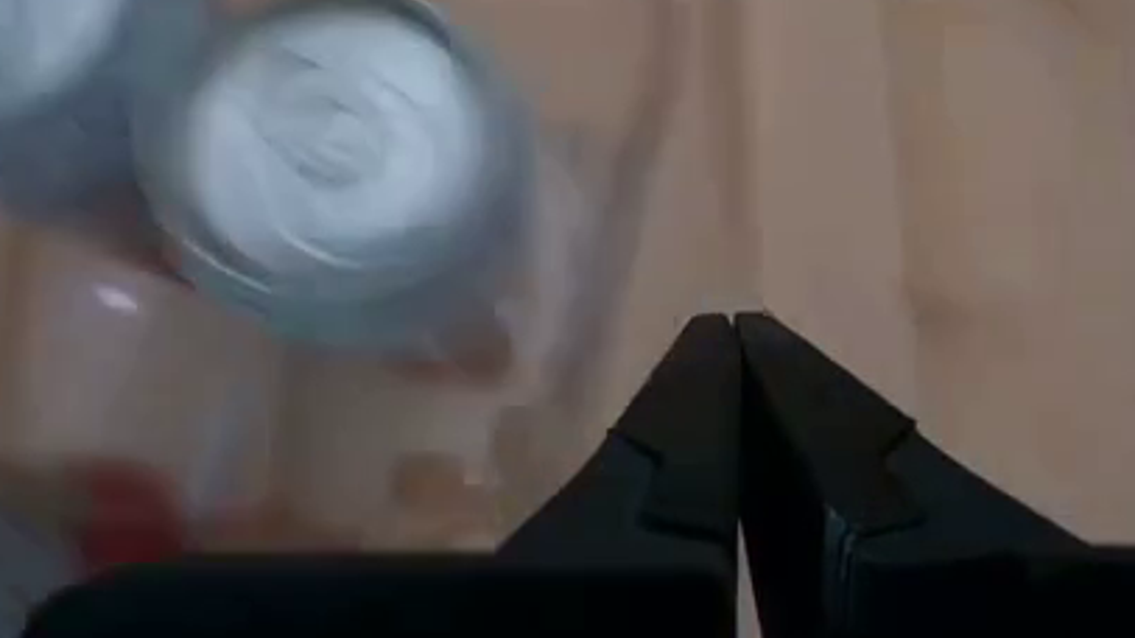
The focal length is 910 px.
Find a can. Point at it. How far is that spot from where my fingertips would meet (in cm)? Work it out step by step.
Where the fingertips would meet: pixel (719, 359), depth: about 11.0 cm
Can: pixel (334, 135), depth: about 14.5 cm
Ahead = object depth - fingertip depth = 14.5 - 11.0 = 3.5 cm
Right of the fingertips: about -5.8 cm
Down from the fingertips: about -3.0 cm
Straight-line distance = sqrt(ahead^2 + right^2 + down^2) = sqrt(3.5^2 + (-5.8)^2 + (-3.0)^2) = 7.4 cm
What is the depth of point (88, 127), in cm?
15.1
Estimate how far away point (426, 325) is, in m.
0.16
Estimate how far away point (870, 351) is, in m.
0.27
